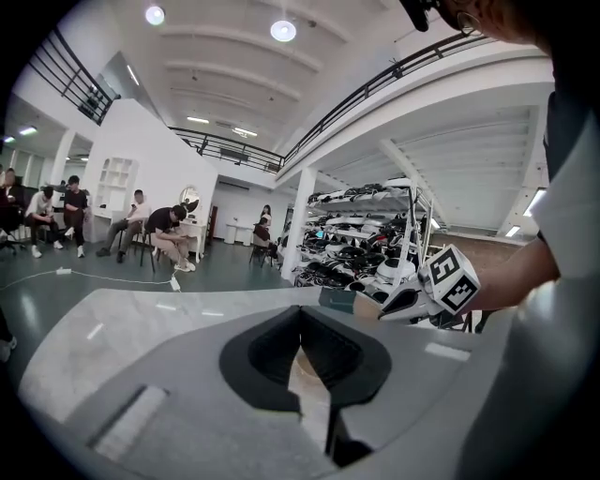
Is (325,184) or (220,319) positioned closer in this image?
(220,319)

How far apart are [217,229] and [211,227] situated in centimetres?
82.9

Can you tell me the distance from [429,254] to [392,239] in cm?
545.5

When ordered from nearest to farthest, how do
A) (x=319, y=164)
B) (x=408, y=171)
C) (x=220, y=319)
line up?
(x=220, y=319), (x=408, y=171), (x=319, y=164)

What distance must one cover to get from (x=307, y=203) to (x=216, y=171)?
7.676 ft

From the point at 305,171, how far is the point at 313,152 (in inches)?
17.03

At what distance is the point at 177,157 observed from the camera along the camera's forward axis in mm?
2423

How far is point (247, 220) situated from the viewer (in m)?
5.729

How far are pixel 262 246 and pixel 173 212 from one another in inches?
78.93

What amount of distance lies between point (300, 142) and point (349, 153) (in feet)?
8.681

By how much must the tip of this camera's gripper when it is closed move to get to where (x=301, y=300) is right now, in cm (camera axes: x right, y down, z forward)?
(0.1, 25.8, 54.4)

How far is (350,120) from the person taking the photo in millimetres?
1596

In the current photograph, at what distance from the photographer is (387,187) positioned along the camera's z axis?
49.04 inches

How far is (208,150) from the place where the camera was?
172.34 inches

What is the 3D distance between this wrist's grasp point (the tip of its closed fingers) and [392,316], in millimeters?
224

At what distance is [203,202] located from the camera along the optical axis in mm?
2897

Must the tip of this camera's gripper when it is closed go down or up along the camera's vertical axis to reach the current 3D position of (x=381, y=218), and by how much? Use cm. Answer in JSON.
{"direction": "up", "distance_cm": 25.7}

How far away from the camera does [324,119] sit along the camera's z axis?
2818 mm

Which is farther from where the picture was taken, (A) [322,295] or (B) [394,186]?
(B) [394,186]

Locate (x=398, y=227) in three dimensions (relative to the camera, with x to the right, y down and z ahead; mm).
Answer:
(939, -88, 1181)

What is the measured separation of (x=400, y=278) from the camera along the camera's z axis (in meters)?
1.028

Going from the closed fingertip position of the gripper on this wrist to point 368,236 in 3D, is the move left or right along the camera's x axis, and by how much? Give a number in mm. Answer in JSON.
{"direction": "right", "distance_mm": 709}

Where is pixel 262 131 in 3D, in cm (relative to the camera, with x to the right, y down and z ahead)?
(-209.3, -600.5, 688.8)

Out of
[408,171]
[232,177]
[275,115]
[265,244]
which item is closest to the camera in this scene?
[408,171]

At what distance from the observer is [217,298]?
491mm

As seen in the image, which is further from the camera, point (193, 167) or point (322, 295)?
point (193, 167)

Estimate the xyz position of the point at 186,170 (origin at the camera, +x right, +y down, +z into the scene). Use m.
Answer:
(-2.626, -1.541, 2.585)
